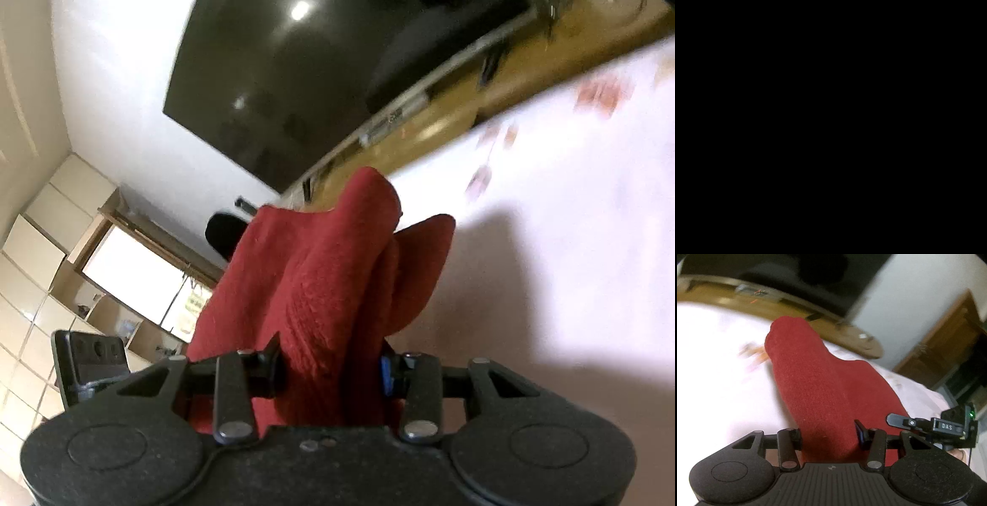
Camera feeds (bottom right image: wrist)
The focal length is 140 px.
<question>By how much does the camera's distance to the wooden cabinet near (944, 347) exceed its distance to the spot at pixel (840, 331)?</question>
<answer>0.384 metres.</answer>
<question>By how much does the camera's distance to the spot at pixel (731, 317) exceed its distance to the spot at pixel (759, 424)?</question>
<answer>0.091 metres.</answer>
<question>By how much does the camera's distance to the spot at pixel (719, 322) exceed its distance to the spot at pixel (738, 451)?</question>
<answer>0.180 metres.</answer>
<question>By how much does the camera's distance to the spot at pixel (944, 387) exceed its distance to the spot at pixel (817, 295)?</question>
<answer>2.170 metres.</answer>
<question>How far apart, point to point, are the wooden cabinet near (944, 347) and the spot at pixel (738, 451)?</question>
<answer>1.870 metres.</answer>
<question>What distance is there between the spot at pixel (817, 295) and the spot at pixel (759, 424)?</question>
<answer>0.728 metres.</answer>
